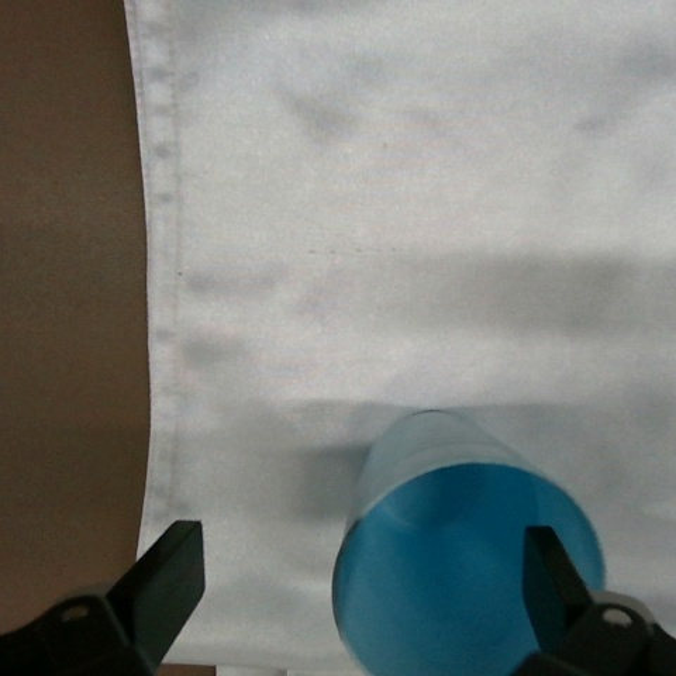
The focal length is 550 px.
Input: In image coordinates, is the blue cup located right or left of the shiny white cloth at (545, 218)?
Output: Left
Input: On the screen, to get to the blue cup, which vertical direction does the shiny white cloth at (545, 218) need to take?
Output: Down
